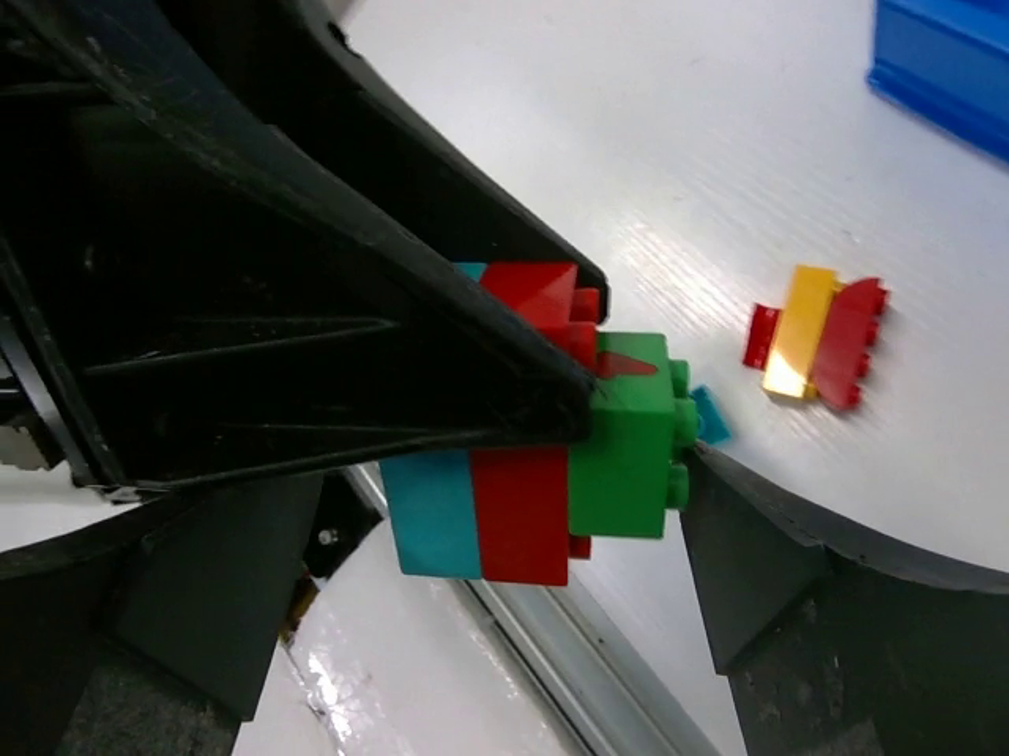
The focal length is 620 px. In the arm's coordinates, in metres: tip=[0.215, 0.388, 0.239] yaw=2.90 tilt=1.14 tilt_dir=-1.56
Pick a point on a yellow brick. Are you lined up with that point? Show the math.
Yellow brick: pixel (804, 314)
Where the gripper would land if lowered straight down: (494, 452)
Gap right in the image ~ 0.061 m
Gap up in the image ~ 0.078 m
Image right, in the arm's axes = (cos(yaw), sin(yaw)) = (cos(2.90), sin(2.90)) = (-0.971, 0.239)
Image up, in the arm's axes = (-sin(yaw), cos(yaw)) = (-0.239, -0.971)
Move = gap right * image right + gap up * image up = 0.061 * (-0.971, 0.239) + 0.078 * (-0.239, -0.971) = (-0.078, -0.061) m
Goal = tip + move = (0.215, 0.388) + (-0.078, -0.061) = (0.137, 0.327) m
Distance to move = sqrt((-0.078)**2 + (-0.061)**2) = 0.099 m
Lined up (within 0.02 m)? 0.099 >= 0.02, so no
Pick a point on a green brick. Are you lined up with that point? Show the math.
Green brick: pixel (621, 481)
Where the gripper would land if lowered straight down: (494, 452)
Gap right in the image ~ 0.038 m
Gap up in the image ~ -0.008 m
Image right, in the arm's axes = (cos(yaw), sin(yaw)) = (cos(2.90), sin(2.90)) = (-0.971, 0.239)
Image up, in the arm's axes = (-sin(yaw), cos(yaw)) = (-0.239, -0.971)
Move = gap right * image right + gap up * image up = 0.038 * (-0.971, 0.239) + (-0.008) * (-0.239, -0.971) = (-0.035, 0.017) m
Goal = tip + move = (0.215, 0.388) + (-0.035, 0.017) = (0.180, 0.405) m
Distance to move = sqrt((-0.035)**2 + 0.017**2) = 0.039 m
Lined up (within 0.02 m)? 0.039 >= 0.02, so no
